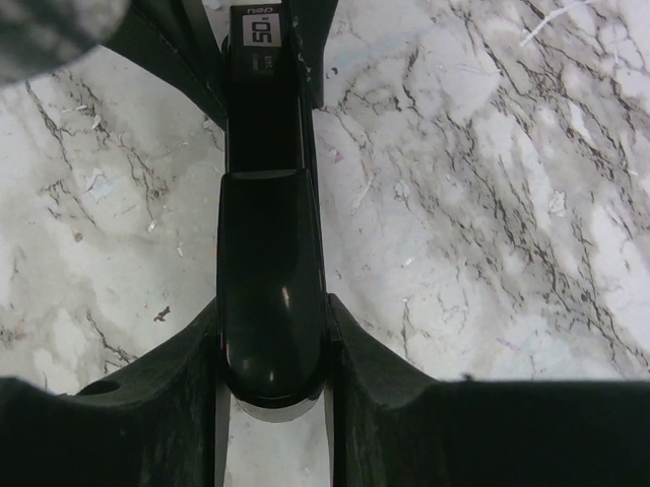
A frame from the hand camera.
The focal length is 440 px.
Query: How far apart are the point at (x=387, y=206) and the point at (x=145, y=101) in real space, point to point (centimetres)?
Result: 12.0
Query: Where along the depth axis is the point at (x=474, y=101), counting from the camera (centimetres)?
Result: 19.9
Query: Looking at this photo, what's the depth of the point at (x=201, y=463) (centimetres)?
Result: 7.4
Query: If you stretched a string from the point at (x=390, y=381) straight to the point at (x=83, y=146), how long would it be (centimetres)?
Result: 18.6
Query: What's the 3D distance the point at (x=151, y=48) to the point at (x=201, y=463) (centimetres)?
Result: 9.9
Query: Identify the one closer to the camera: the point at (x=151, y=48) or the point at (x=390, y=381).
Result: point at (x=390, y=381)
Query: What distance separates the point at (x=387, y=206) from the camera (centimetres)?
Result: 19.9
